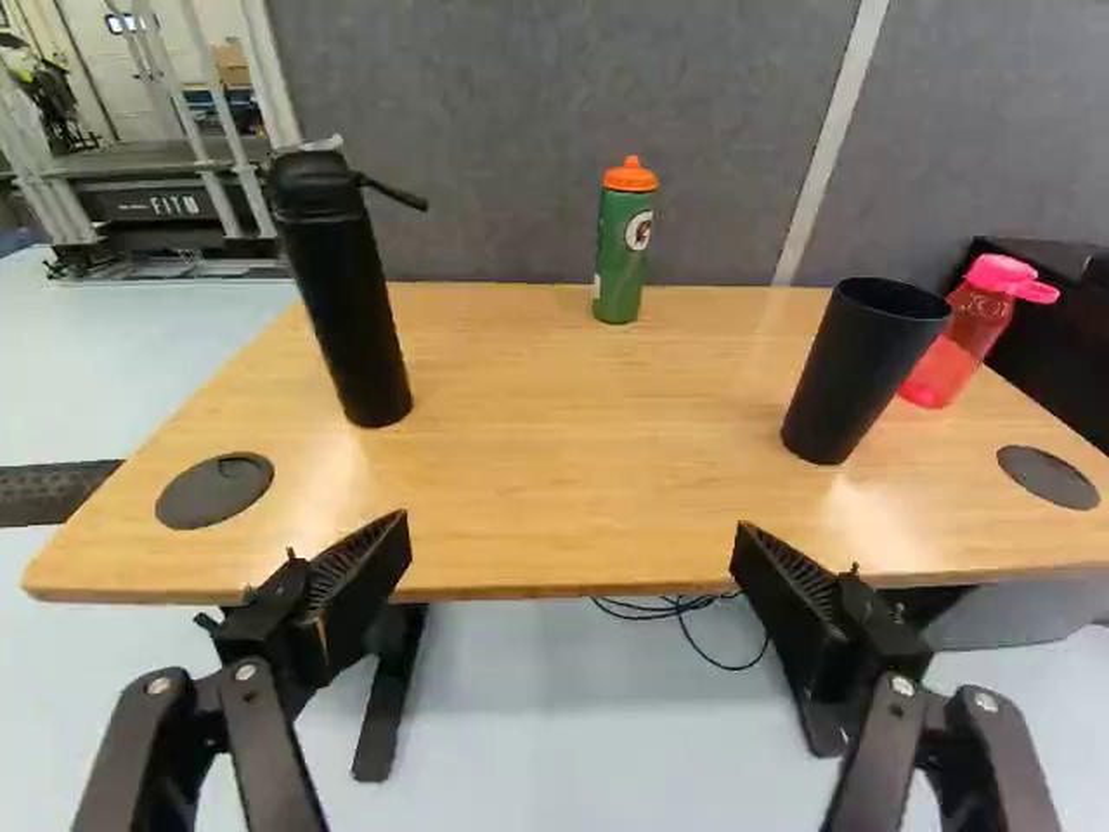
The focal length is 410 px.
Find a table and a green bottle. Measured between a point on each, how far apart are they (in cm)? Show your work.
Table: at (557, 434), depth ~ 44.4 cm
Green bottle: at (622, 243), depth ~ 57.3 cm
Offset in the image plane ~ 27.9 cm
Depth offset = 57.3 - 44.4 = 12.9 cm
Total distance = sqrt(offset in the image plane**2 + depth offset**2) = sqrt(27.9**2 + 12.9**2) = 30.7 cm
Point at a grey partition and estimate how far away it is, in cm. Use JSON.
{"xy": [557, 139], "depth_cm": 64.9}
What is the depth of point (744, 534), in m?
0.175
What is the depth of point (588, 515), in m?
0.361
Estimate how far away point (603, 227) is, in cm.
57.2
